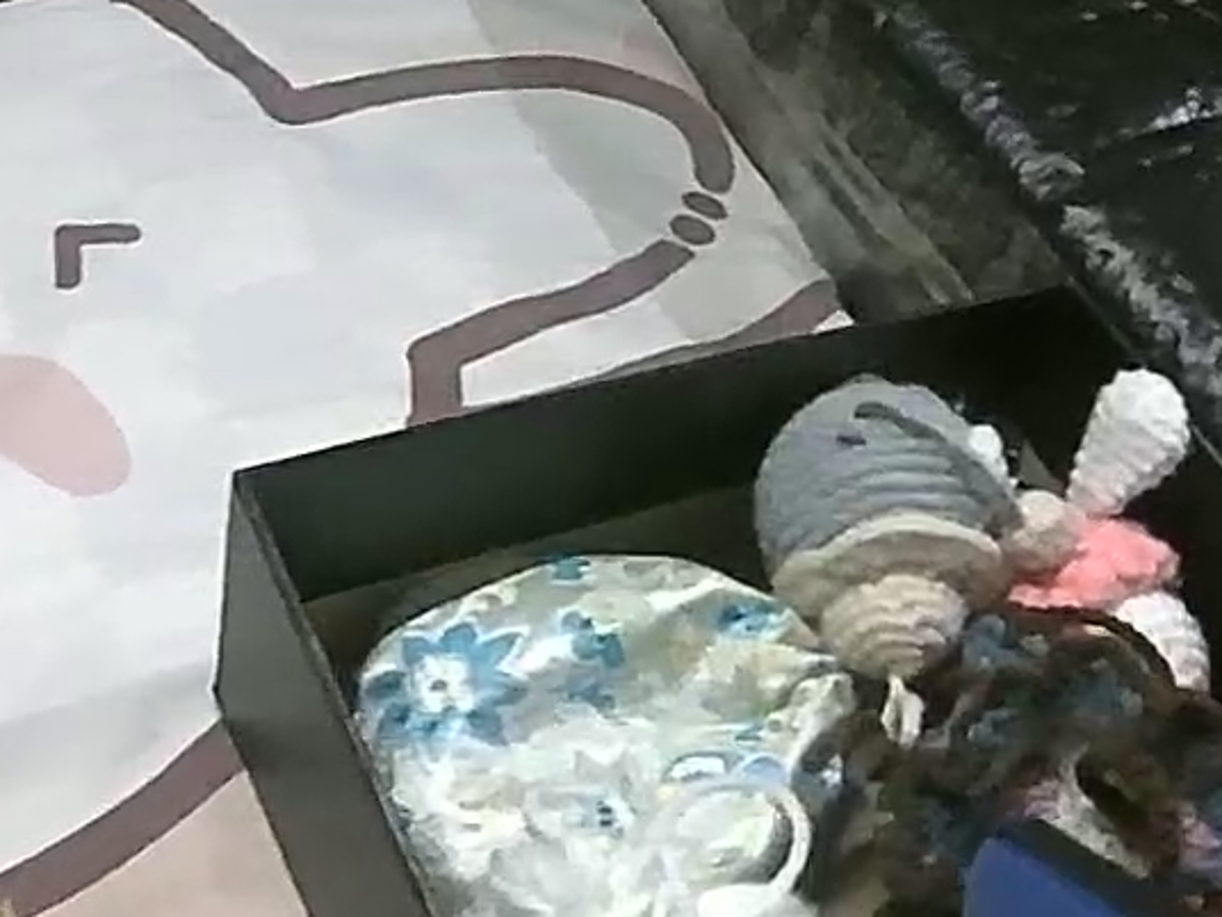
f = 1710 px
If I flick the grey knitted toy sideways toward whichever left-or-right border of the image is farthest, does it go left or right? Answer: Left.
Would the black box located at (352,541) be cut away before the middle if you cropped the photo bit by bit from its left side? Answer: Yes.
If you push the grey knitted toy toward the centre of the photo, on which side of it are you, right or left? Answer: Right.
